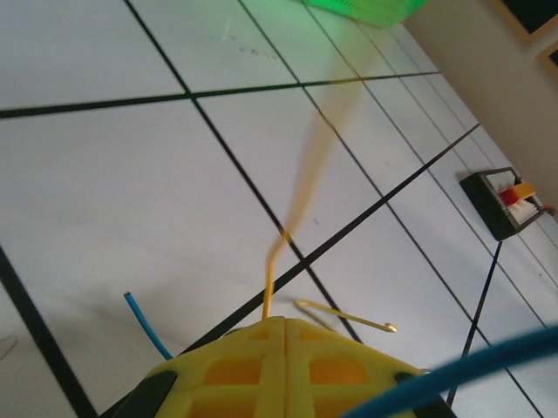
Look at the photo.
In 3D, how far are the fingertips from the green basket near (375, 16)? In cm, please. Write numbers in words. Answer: Forty-two centimetres.
